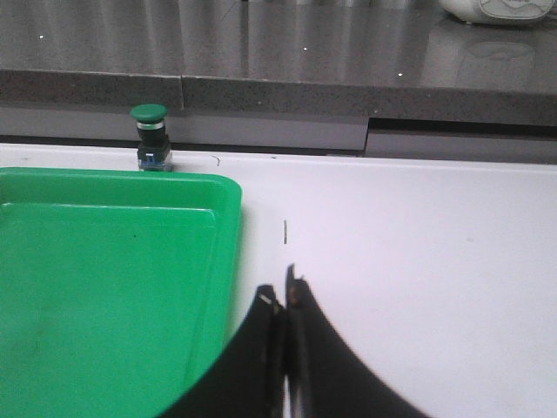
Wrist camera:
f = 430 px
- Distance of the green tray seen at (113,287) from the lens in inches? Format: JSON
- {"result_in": 13.0}
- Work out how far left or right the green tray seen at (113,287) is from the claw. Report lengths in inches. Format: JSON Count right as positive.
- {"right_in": -5.1}
